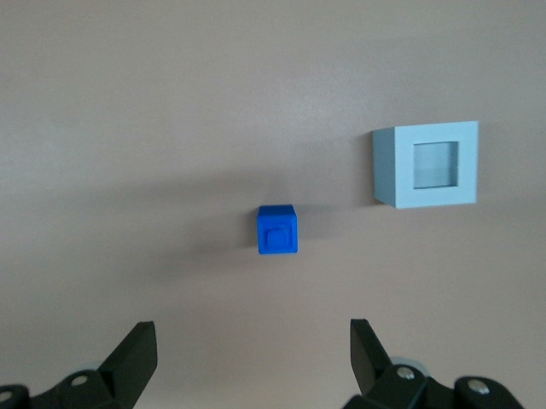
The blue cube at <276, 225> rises 0.072 m from the tabletop.
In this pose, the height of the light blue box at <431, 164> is 0.080 m.
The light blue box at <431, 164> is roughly 0.113 m across.
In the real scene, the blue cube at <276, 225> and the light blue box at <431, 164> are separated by 0.182 m, point to point.
